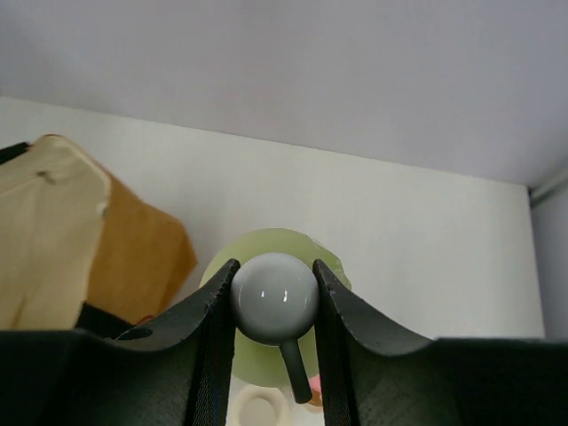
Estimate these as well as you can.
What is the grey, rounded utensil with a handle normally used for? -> It is normally used for scooping or serving food.
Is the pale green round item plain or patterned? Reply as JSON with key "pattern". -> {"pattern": "plain"}
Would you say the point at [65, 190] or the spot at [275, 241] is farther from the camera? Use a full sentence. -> Ranking the point at [65, 190] and the spot at [275, 241] by depth, the farther comes out as the point at [65, 190].
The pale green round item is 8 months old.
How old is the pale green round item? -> The pale green round item is 8 months old.
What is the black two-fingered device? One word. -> Gripper
